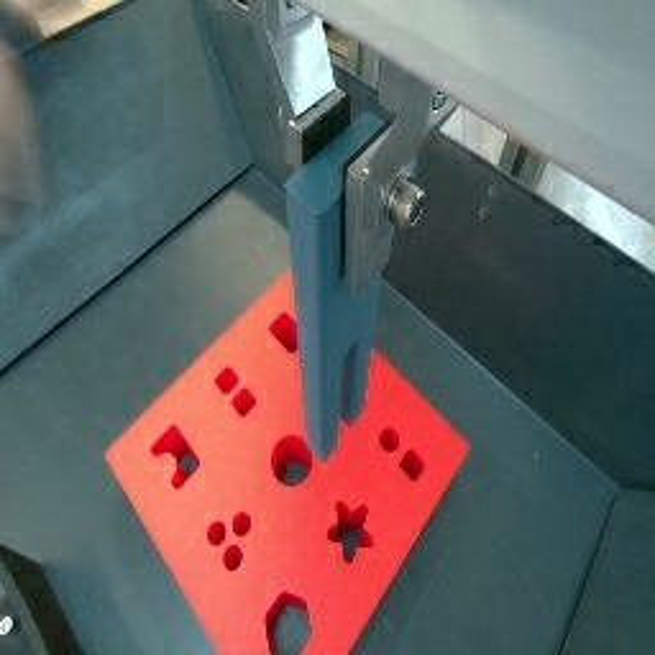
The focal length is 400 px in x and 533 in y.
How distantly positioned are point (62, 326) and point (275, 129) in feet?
1.033

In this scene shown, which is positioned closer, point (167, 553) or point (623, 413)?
point (167, 553)

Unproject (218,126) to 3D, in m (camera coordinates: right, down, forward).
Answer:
(-0.140, -0.208, 0.549)

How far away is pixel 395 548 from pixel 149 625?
0.211 meters

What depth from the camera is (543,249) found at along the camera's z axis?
36.3cm

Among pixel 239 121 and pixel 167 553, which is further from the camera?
pixel 239 121

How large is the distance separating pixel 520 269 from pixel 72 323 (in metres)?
0.493

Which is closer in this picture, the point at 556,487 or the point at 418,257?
the point at 556,487

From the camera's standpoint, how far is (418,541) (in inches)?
14.37

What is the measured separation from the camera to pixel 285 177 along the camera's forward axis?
549 mm

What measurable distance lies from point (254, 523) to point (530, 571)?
0.816 ft

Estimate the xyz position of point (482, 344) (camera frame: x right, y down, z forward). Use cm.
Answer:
(17.9, 1.4, 44.0)

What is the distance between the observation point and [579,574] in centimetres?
35.6

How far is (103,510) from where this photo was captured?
0.373m

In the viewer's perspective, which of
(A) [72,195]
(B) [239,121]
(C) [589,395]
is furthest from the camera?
(B) [239,121]

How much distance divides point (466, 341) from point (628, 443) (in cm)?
16.2

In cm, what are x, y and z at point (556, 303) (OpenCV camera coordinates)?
(22.1, -1.7, 37.0)

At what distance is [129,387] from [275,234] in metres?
0.228

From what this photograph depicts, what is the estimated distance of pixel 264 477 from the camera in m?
0.339

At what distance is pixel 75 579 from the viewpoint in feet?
1.139

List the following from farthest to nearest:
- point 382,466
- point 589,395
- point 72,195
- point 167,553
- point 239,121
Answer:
point 239,121 → point 72,195 → point 589,395 → point 382,466 → point 167,553

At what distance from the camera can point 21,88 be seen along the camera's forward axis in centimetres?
41.2

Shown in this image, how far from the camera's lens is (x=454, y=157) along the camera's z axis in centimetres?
39.3
